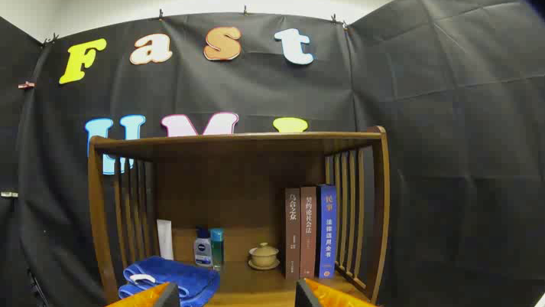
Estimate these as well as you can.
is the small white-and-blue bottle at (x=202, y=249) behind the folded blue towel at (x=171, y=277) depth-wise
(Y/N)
Y
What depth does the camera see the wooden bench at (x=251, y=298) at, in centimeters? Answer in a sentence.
Relative to the camera, the wooden bench at (x=251, y=298) sits at a depth of 45.3 centimeters.
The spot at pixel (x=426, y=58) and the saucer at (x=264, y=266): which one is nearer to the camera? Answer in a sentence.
Between the saucer at (x=264, y=266) and the spot at pixel (x=426, y=58), the nearer to the camera turns out to be the saucer at (x=264, y=266).
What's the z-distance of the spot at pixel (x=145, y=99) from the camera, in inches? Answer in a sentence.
The z-distance from the camera to the spot at pixel (x=145, y=99) is 41.4 inches.
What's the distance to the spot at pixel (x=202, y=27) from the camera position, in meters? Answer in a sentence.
The spot at pixel (x=202, y=27) is at a depth of 1.169 meters.
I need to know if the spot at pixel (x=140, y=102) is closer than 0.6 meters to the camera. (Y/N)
N
